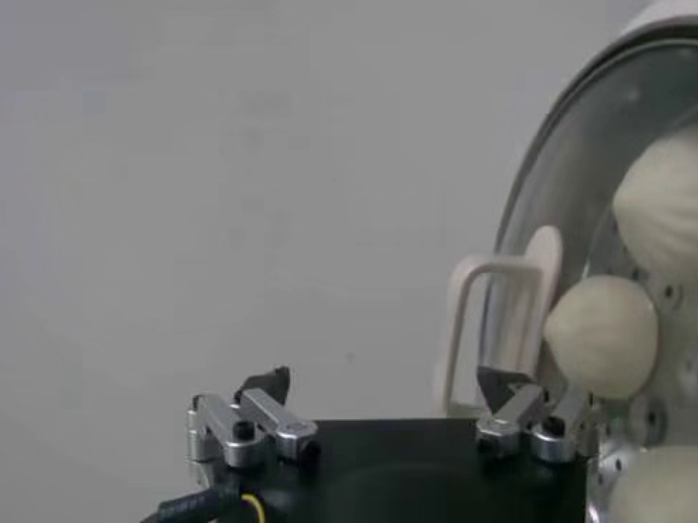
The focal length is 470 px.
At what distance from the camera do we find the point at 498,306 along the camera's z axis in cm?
35.1

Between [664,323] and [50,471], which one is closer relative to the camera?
[664,323]

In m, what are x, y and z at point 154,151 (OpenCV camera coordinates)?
(-0.216, -0.122, 0.523)

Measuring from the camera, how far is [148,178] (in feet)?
1.721

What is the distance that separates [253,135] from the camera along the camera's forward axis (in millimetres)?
513

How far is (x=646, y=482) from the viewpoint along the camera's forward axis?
0.212 metres

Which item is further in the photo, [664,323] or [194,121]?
[194,121]

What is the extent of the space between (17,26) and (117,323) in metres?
0.351

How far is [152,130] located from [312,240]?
0.216 m

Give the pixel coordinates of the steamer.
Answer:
(697, 286)

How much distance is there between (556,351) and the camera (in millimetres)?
296

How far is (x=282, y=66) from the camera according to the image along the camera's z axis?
50.8cm

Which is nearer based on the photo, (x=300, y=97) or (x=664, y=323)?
(x=664, y=323)

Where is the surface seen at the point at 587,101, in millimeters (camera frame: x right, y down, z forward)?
(135, -90, 261)

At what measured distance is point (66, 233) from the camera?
21.02 inches

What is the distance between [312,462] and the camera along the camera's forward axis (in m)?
0.153

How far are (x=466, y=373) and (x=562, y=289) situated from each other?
8.47 inches

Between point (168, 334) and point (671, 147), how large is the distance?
19.31 inches
